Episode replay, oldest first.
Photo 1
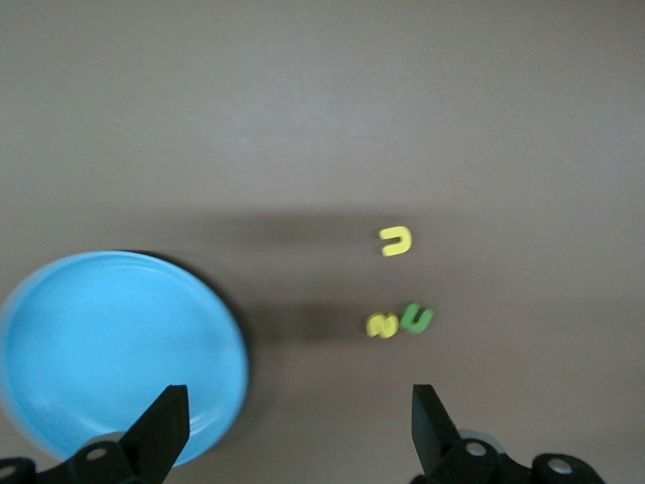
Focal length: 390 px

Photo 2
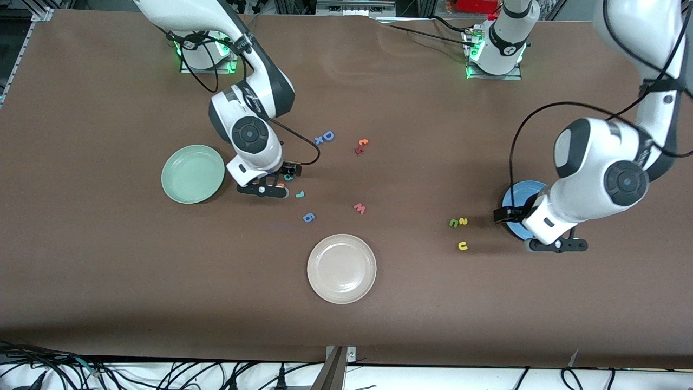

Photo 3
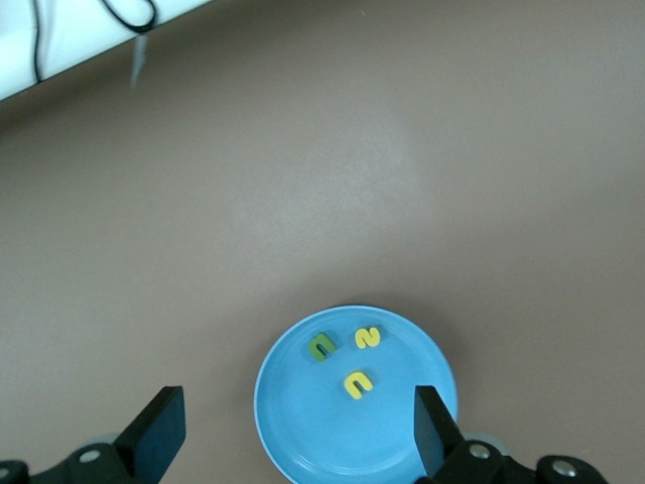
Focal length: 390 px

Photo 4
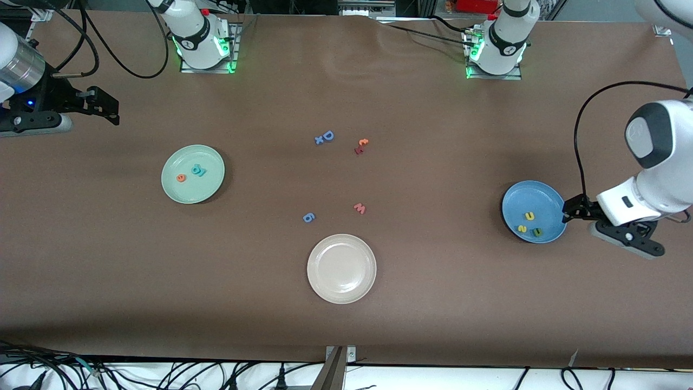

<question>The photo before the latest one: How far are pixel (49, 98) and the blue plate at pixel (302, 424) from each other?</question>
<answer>around 43.1 cm</answer>
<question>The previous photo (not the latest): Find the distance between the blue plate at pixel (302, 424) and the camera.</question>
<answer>around 40.1 cm</answer>
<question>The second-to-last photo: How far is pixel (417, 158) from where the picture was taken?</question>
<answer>around 39.6 cm</answer>
